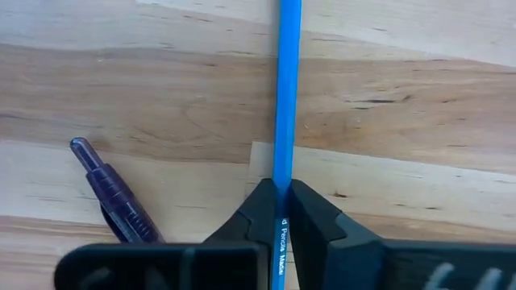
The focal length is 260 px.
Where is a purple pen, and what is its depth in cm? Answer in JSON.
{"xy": [117, 197], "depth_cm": 10.0}
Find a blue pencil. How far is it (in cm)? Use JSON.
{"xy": [287, 96], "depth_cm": 9.6}
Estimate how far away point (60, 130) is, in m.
0.099
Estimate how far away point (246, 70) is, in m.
0.097
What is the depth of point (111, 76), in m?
0.095
